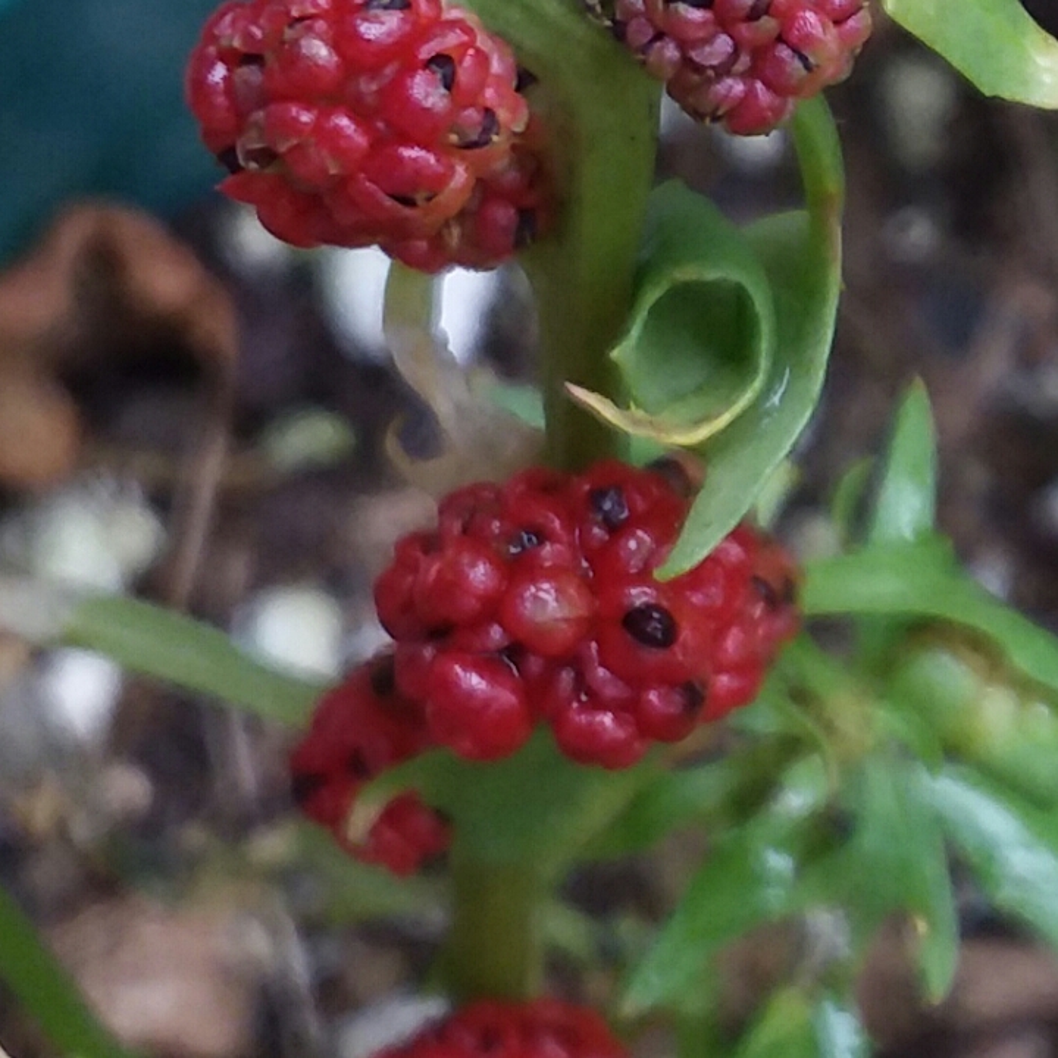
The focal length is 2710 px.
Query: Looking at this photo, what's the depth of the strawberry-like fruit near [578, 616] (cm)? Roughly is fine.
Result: 8
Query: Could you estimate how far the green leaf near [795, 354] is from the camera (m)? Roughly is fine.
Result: 0.08
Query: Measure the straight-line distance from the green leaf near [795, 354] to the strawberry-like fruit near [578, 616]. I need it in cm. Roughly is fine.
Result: 1
